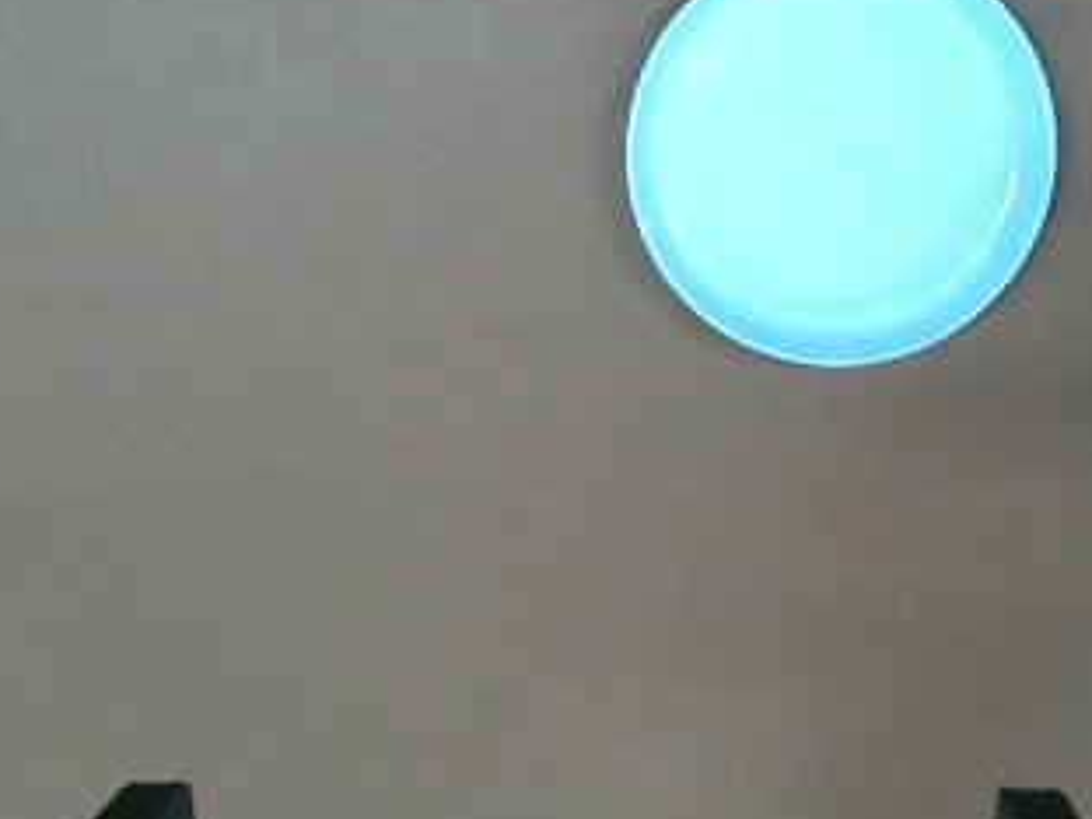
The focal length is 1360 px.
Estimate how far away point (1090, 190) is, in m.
0.604
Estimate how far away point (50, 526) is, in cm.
66.5
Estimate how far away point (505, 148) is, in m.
0.615
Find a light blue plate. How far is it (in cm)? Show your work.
Position in the image: (845, 120)
Edge pixels: (628, 152), (1055, 152)
Apparent size = 1055 − 628 = 427 px
Actual size ≈ 18.6 cm
Depth = focal length × actual size ÷ apparent size = 1360 × 18.6 ÷ 427 = 59.2 cm
